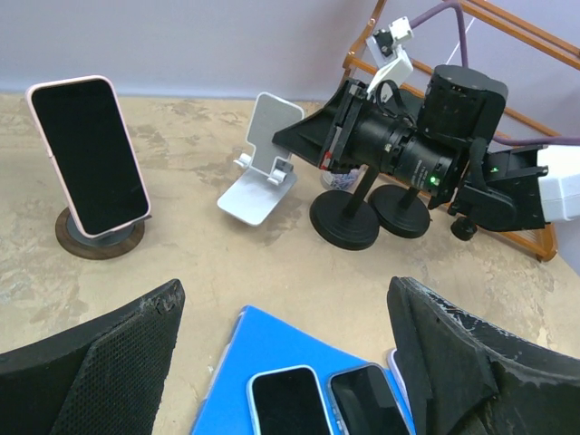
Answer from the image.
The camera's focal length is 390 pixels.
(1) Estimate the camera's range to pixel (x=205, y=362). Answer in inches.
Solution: 15.9 inches.
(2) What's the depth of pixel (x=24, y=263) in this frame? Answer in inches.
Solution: 16.6 inches.
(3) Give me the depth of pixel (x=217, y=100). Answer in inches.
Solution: 28.6 inches.
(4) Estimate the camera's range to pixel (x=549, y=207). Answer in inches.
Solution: 12.8 inches.
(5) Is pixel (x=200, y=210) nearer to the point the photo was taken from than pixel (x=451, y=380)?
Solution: Nope.
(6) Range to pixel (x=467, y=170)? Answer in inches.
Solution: 13.9 inches.
